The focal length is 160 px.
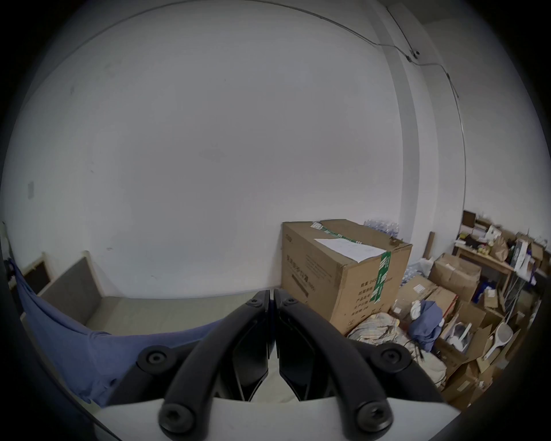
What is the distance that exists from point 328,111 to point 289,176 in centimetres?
57.0

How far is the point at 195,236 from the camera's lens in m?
0.929

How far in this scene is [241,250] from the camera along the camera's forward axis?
1.043 metres

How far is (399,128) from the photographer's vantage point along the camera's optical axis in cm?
112.9

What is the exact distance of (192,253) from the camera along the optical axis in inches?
37.06

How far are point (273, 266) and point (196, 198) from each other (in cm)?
68.0

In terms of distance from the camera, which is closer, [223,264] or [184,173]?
[184,173]

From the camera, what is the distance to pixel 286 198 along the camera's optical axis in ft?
3.410

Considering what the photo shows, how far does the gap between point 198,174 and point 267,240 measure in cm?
60.4

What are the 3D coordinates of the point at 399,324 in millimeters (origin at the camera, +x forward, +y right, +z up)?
(615, 692, -579)

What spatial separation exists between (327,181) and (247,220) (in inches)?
24.11

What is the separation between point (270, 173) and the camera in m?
0.973

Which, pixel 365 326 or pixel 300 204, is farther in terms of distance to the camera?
pixel 300 204

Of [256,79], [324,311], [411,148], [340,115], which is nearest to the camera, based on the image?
[324,311]

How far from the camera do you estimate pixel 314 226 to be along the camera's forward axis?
3.040ft

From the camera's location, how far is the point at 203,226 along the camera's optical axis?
933 millimetres

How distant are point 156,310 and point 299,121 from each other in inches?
61.20

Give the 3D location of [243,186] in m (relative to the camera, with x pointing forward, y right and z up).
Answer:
(0.950, -0.194, 0.204)

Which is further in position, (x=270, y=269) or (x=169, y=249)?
(x=270, y=269)

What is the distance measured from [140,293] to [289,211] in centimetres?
124.8

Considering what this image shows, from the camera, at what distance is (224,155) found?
2.862 ft

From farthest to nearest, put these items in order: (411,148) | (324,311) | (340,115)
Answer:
(411,148) → (340,115) → (324,311)

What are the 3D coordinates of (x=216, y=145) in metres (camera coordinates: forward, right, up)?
(0.841, -0.341, 0.438)
